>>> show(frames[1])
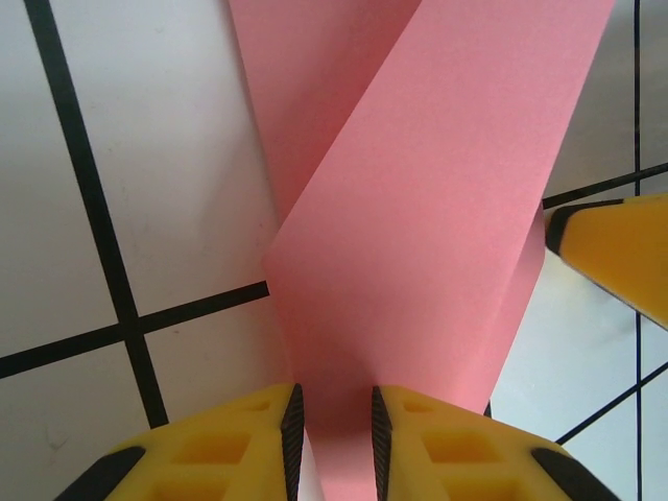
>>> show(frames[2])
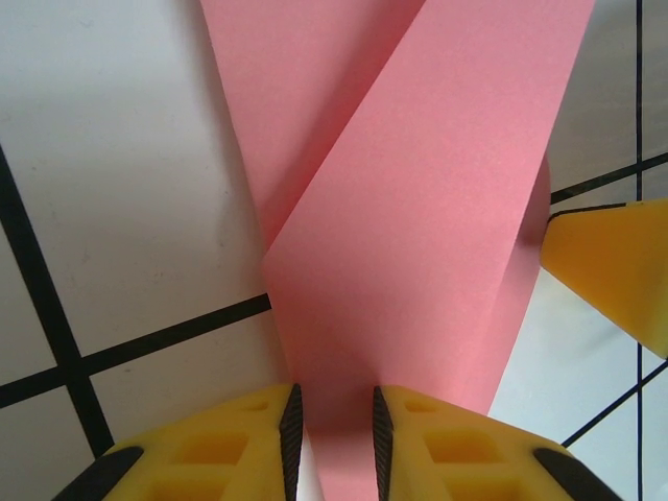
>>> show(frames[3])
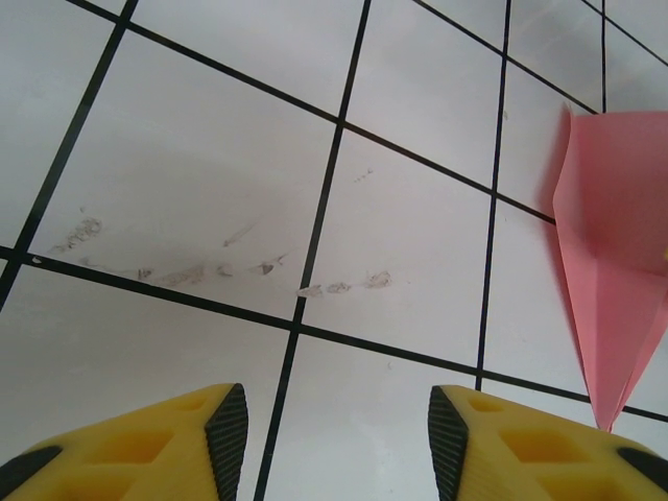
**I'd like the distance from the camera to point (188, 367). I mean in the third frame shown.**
I'd estimate 14.9cm.

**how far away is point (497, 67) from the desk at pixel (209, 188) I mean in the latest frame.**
About 20.1cm apart.

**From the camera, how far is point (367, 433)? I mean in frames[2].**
I'd estimate 9.9cm.

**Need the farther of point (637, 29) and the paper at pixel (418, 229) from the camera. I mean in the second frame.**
It's point (637, 29).

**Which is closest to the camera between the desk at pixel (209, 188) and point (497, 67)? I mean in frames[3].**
The desk at pixel (209, 188) is in front.

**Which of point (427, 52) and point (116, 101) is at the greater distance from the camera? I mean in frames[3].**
Point (427, 52) is deeper.

